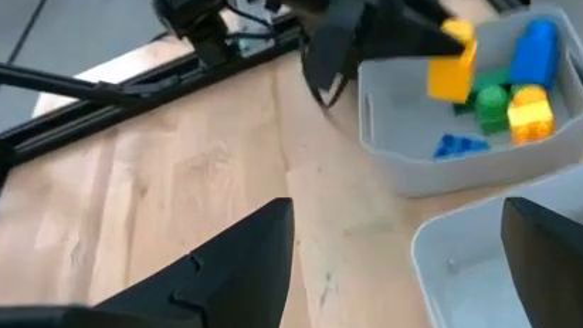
[request] The blue block seen at (536, 57) — how wide is it in reality? Round it. Write numbers in words.
[reply] Four centimetres.
[request] Tell me the distance between the camera and the yellow block seen at (451, 70). Round it. Write numbers in words.
[reply] Thirty-five centimetres.
[request] From where this photo was taken, how far away is the blue block seen at (536, 57)? Round it. Write numbers in words.
[reply] Forty-one centimetres.
